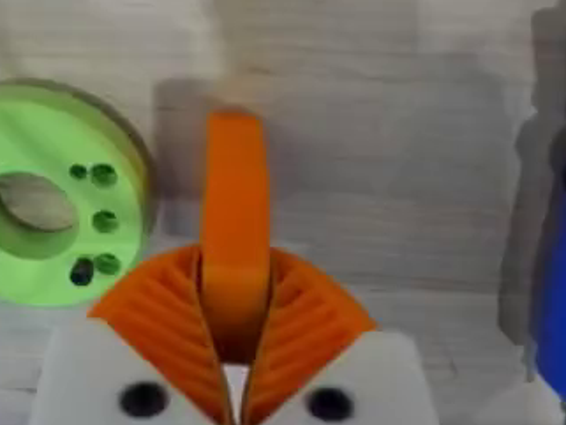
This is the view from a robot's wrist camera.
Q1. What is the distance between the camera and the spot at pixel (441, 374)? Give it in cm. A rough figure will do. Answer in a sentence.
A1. The spot at pixel (441, 374) appears at a camera distance of 31cm.

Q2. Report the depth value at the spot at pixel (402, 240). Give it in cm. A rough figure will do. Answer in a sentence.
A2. The range from the camera to the spot at pixel (402, 240) is 27cm.

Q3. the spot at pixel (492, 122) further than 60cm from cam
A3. no

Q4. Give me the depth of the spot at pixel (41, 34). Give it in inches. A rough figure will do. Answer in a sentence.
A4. The spot at pixel (41, 34) is at a depth of 9in.

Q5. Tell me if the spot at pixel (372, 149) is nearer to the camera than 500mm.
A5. yes

